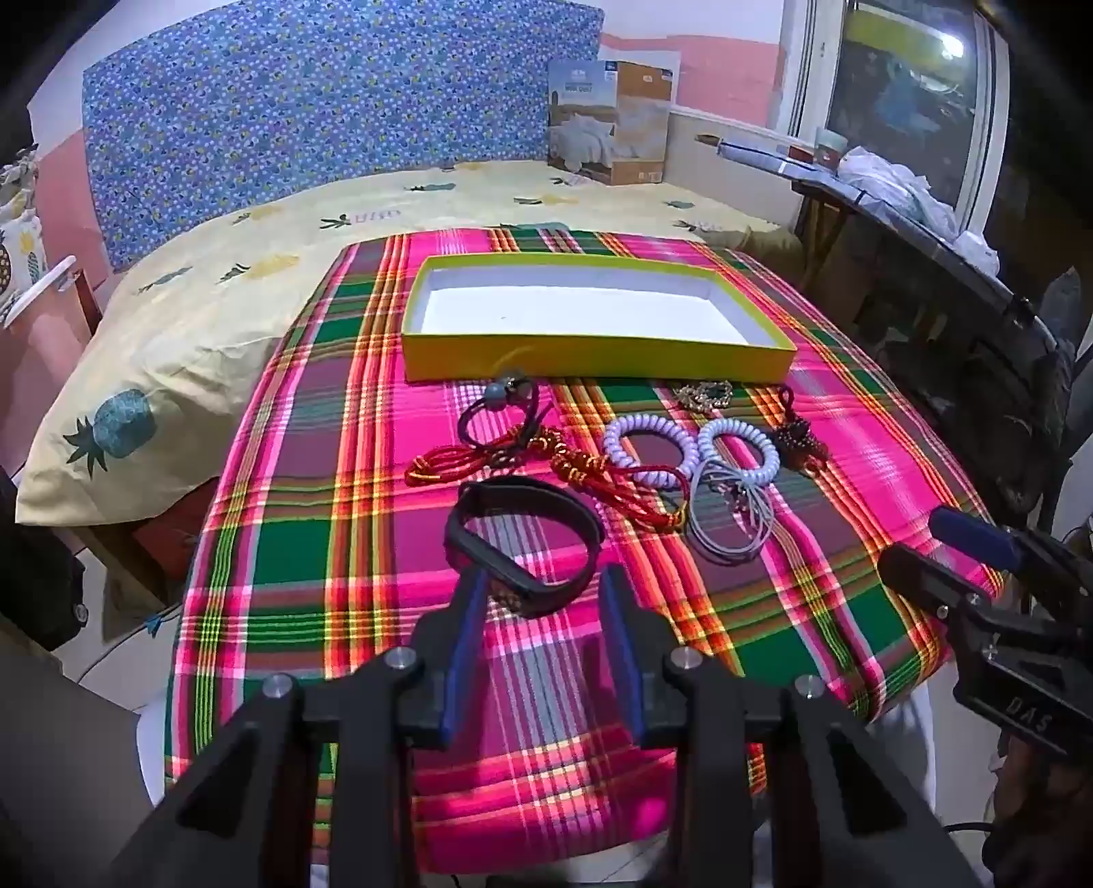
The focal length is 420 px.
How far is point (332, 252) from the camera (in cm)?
61.9
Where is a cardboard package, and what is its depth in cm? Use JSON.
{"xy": [609, 121], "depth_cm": 108.1}
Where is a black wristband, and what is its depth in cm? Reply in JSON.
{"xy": [514, 494], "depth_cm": 18.5}
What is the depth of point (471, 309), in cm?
31.5
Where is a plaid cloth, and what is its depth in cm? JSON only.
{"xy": [320, 562], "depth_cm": 16.0}
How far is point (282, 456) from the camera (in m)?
0.198
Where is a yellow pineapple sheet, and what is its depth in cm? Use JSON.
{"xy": [256, 275], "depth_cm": 55.2}
